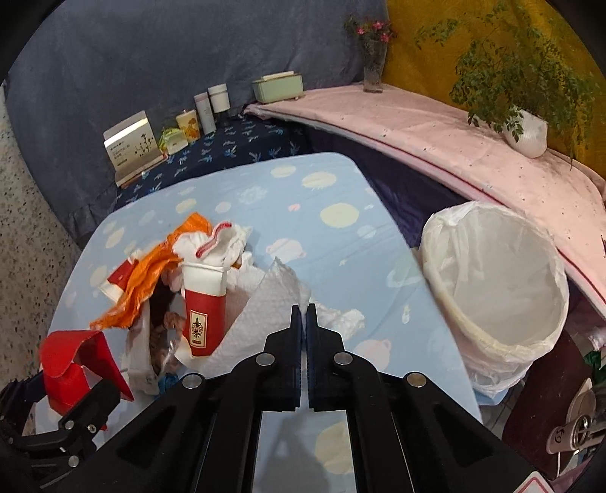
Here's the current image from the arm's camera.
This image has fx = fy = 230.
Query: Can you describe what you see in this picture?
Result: A black gripper reaches over a small table with a light blue patterned cover holding a pile of crumpled paper, wrappers and a red and white cup, with a lined bin to the right and potted greenery behind.
Query: Need depth of point column 222, row 226 from the camera. Answer in centimetres. Reply in plain English.
Result: Relative to the camera, point column 222, row 226 sits at a depth of 25.5 cm.
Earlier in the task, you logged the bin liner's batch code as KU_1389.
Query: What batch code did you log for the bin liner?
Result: KU_1389
Query: What distance is point column 142, row 241 from the camera at? Answer in centimetres. Reply in plain English.
Result: The camera sees point column 142, row 241 at a depth of 35.4 cm.
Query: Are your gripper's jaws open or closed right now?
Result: The gripper's jaws look closed, or very nearly so, with their tips together.
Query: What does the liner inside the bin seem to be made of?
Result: Thin white plastic
Query: depth of the whole white-lined round bin at column 495, row 288
Answer in centimetres. Reply in plain English.
Result: The whole white-lined round bin at column 495, row 288 lies at roughly 33.4 cm from the camera.
Query: how far away is the white paper towel at column 264, row 307 from the camera in this shot
Answer in centimetres. Reply in plain English.
Result: Looking through the camera, the white paper towel at column 264, row 307 is about 13.9 cm away.
